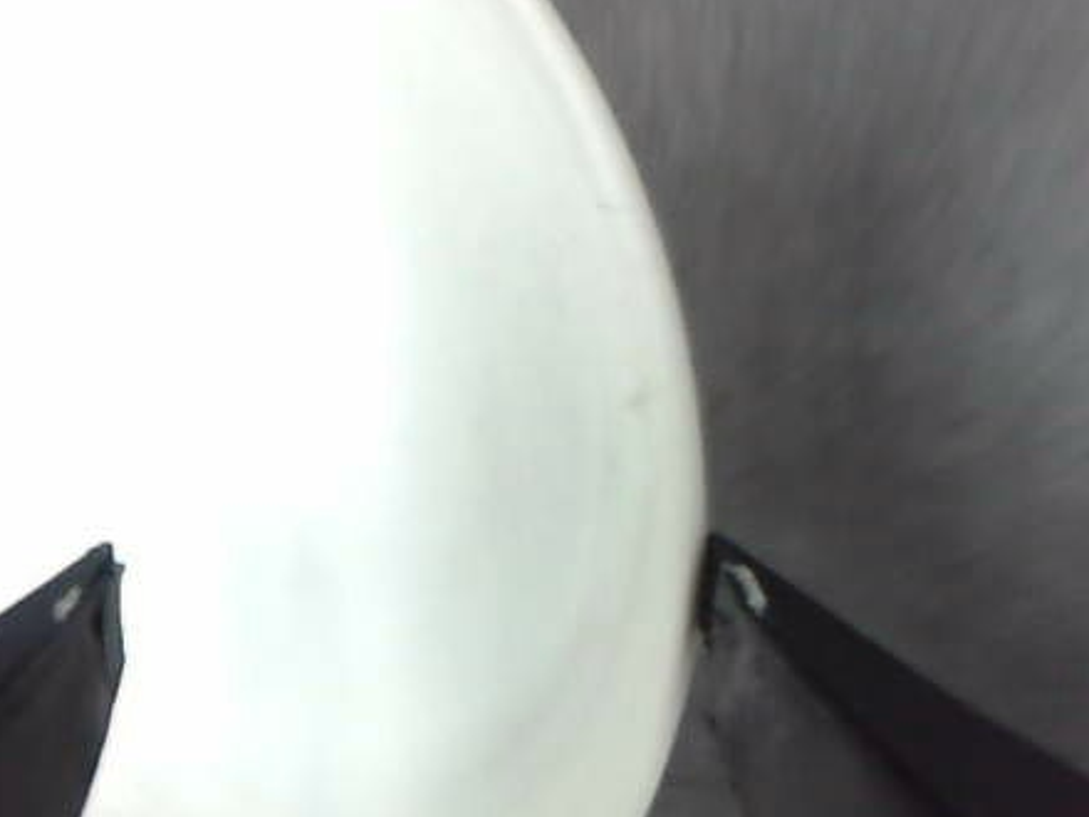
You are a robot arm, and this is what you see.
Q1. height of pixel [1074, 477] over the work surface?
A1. Approximately 0.0 inches

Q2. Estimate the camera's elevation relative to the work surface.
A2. Approximately 5.7 inches

